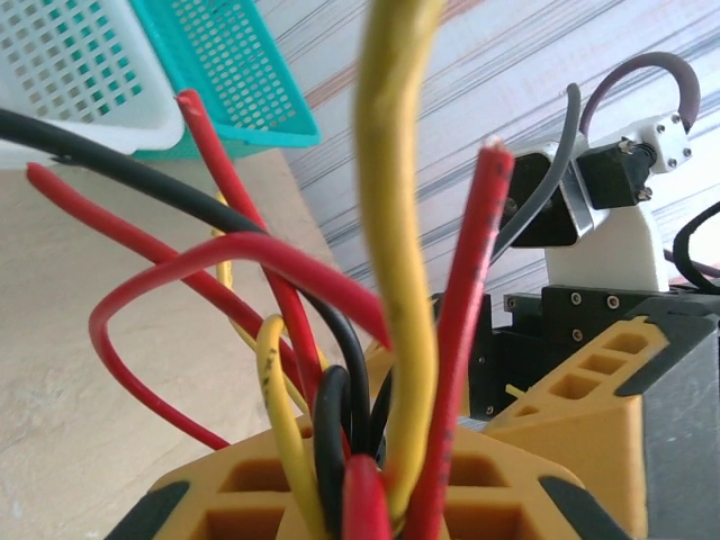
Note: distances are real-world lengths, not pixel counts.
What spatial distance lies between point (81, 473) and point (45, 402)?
4.7 centimetres

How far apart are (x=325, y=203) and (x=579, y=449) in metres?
0.69

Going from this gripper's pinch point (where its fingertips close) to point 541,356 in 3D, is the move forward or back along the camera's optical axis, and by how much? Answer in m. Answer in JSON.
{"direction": "forward", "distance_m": 0.100}

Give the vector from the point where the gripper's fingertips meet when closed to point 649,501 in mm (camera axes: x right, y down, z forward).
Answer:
(69, 21, 10)

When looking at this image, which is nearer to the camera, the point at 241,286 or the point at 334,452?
the point at 334,452

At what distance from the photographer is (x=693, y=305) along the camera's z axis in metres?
0.13

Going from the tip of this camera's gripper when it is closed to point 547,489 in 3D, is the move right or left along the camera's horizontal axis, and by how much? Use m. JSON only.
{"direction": "right", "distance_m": 0.026}

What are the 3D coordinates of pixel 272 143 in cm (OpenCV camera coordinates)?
(-7.9, -11.9, 42.0)

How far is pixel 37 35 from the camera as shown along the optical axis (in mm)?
292

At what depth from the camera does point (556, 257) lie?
192 mm

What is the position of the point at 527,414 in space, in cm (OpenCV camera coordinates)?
(4.6, 4.0, 11.7)

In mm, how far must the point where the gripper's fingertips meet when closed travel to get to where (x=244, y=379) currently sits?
340

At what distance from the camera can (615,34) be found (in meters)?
0.60

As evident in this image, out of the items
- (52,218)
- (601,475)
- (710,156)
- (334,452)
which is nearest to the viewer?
(334,452)

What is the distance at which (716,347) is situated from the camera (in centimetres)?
11.3

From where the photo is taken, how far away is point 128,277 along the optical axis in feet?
1.12

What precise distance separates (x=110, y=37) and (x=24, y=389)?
232mm

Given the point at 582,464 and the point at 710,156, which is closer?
the point at 582,464

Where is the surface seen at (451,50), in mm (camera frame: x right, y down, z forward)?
(147, -332, 667)

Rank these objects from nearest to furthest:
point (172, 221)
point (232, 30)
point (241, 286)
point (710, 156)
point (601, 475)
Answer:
point (601, 475) < point (172, 221) < point (241, 286) < point (232, 30) < point (710, 156)

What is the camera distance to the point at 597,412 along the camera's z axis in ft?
0.34

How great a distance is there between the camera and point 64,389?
266mm

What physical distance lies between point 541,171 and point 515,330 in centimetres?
8.2

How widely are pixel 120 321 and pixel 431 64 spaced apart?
58.2 centimetres

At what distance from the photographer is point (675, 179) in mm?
614

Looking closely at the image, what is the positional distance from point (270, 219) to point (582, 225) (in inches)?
17.97
